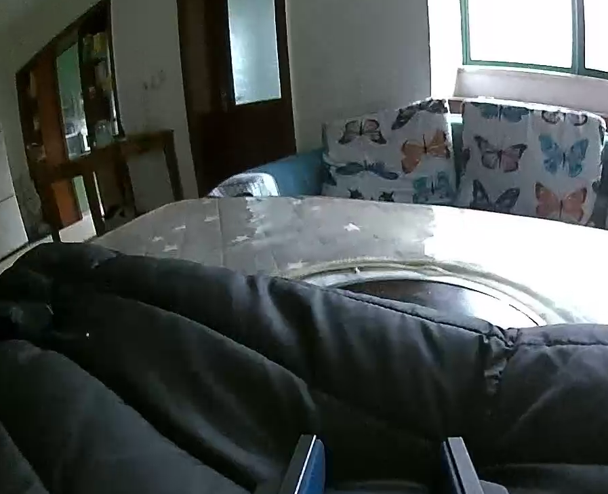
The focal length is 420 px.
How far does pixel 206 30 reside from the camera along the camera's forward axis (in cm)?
221.3

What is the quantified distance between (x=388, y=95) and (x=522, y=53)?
78.7cm

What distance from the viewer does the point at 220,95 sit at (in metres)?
2.374

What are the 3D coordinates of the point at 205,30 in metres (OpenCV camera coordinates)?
(-0.629, -1.308, 2.211)

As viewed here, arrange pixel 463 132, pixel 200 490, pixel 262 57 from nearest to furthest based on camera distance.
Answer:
pixel 200 490 → pixel 463 132 → pixel 262 57

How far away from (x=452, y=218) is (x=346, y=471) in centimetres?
40.1

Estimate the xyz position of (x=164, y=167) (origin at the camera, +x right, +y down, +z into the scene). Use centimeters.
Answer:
(-87.9, -52.7, 249.4)

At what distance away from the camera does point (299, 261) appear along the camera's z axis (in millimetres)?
400

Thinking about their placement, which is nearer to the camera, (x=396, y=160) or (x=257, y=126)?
(x=396, y=160)

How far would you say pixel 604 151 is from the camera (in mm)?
1189

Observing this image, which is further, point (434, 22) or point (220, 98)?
point (220, 98)

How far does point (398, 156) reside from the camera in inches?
61.79

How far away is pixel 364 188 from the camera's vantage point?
63.47 inches

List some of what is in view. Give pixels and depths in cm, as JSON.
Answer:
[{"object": "door", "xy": [240, 76], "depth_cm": 229.0}]

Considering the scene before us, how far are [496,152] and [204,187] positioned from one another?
1.672 metres

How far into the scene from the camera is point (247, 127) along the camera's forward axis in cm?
229.0

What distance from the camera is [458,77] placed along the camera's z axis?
1.929 meters

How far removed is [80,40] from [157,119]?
1.137m
